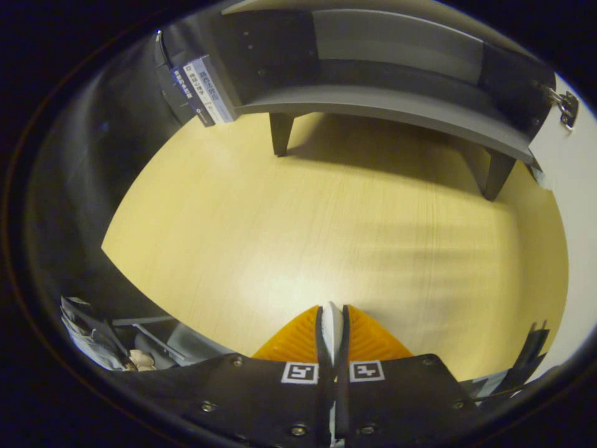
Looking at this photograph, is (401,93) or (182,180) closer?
(401,93)

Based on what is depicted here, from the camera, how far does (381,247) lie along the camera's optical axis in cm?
21.3

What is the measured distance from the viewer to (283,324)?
0.651 ft

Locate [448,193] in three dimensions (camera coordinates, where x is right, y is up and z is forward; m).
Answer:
(0.201, 0.051, 0.221)

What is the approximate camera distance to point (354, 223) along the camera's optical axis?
0.234 meters

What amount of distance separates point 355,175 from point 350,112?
11.4 cm

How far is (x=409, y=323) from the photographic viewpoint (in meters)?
0.166

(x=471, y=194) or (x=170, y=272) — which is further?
(x=170, y=272)

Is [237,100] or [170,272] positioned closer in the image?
[237,100]

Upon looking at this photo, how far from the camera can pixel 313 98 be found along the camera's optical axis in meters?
0.180

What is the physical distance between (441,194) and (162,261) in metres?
0.444

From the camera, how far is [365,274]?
8.04 inches

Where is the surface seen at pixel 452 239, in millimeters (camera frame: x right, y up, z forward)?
(183, -20, 193)

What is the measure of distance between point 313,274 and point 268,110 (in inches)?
8.70

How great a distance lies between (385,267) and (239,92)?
0.963 feet

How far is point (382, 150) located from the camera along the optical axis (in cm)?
27.9

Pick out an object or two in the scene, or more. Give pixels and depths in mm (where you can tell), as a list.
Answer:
- wooden table (305, 237): 241 mm
- dark grey cabinet (390, 106): 150 mm
- metal hinge (566, 107)

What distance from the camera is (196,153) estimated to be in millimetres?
403
